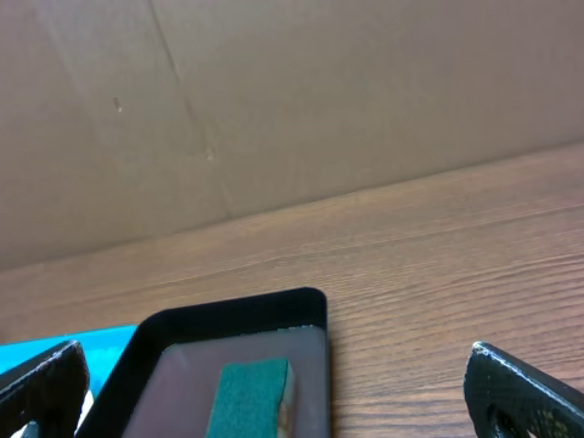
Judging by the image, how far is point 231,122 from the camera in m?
0.582

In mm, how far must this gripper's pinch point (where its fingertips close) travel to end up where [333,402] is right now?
229

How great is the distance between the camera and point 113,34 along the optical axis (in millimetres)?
526

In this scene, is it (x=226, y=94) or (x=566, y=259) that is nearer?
(x=566, y=259)

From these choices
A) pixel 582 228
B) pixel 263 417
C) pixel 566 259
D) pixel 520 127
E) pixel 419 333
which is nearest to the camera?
pixel 263 417

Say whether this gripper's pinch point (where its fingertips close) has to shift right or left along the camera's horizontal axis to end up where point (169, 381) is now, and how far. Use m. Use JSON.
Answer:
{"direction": "left", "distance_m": 0.107}

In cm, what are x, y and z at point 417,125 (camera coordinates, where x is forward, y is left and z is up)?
(57.6, -18.1, 13.4)

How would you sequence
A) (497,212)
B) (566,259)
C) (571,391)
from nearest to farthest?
(571,391), (566,259), (497,212)

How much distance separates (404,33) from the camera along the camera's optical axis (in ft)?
1.702

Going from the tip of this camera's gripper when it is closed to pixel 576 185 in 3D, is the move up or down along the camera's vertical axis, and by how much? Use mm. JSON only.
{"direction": "up", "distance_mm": 74}

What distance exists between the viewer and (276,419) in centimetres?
26.2

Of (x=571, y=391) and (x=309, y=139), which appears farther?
(x=309, y=139)

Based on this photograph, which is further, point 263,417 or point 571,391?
point 263,417

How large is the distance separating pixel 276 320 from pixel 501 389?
0.303m

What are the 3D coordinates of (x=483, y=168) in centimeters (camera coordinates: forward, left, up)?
(57.5, -27.4, 7.2)

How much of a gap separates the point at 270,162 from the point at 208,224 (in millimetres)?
155

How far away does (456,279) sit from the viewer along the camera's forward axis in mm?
383

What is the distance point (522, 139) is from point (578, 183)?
0.418 ft

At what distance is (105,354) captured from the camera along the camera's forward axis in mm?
412

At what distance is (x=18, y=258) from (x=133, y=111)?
0.398 m

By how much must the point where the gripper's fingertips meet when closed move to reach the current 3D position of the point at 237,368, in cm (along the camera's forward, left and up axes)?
(21.5, 3.8, -8.3)

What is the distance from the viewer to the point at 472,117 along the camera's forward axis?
1.863ft

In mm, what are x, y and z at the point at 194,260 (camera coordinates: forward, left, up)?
(558, 140, -60)

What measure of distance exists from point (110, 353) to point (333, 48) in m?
0.464

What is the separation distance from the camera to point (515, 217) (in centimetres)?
44.9

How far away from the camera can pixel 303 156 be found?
23.78 inches

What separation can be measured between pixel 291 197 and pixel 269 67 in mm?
202
